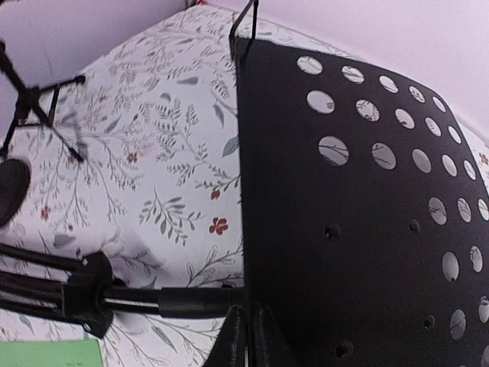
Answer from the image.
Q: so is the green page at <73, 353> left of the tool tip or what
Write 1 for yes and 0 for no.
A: 1
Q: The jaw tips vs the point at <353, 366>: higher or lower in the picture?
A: In the picture, the jaw tips appear higher than the point at <353, 366>.
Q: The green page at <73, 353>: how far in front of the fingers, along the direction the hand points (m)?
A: That'd be 0.021 m.
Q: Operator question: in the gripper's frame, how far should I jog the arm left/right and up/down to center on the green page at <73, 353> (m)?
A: In gripper coordinates, pointing the fingers straight at the green page at <73, 353> calls for a shift of 0.157 m to the left and 0.124 m down.
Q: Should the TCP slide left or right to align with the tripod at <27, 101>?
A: Confirmed: left.
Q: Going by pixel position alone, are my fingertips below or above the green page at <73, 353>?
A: In the image, the fingertips are above the green page at <73, 353>.
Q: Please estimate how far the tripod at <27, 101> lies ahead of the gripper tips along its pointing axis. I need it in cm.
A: 19.8 cm in the pointing direction.
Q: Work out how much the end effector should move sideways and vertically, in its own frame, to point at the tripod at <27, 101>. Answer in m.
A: To line the gripper up with the tripod at <27, 101> in its own frame, it should move 0.276 m to the left and 0.078 m up.
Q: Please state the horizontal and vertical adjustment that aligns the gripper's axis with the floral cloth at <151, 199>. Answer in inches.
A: Go 3.6 in to the left and 1.2 in down.
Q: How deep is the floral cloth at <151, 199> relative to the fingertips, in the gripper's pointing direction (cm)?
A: Close to 15.0 cm.
